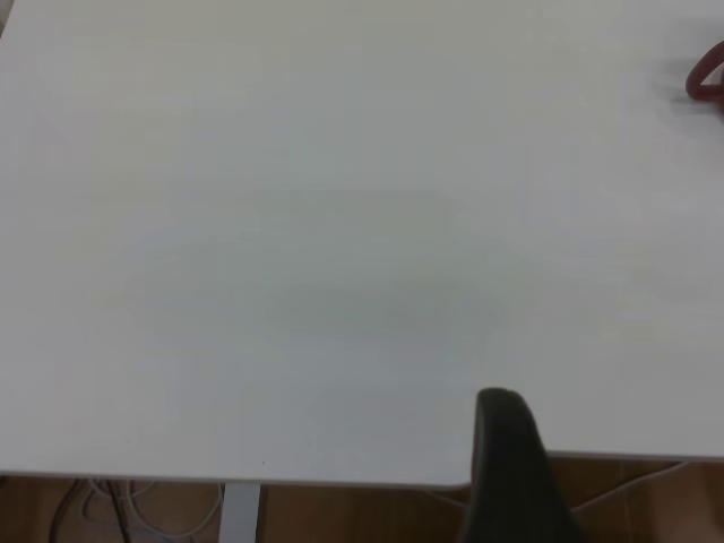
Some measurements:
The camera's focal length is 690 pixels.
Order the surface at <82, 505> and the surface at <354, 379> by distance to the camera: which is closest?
the surface at <354, 379>

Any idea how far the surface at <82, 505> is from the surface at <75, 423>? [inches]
39.6 inches

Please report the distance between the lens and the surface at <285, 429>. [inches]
18.4 inches

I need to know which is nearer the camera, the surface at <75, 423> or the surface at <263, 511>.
the surface at <75, 423>

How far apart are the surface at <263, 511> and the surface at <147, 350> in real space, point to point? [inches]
33.4 inches

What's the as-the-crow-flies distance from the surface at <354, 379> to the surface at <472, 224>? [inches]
6.0 inches

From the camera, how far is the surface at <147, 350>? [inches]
19.4 inches

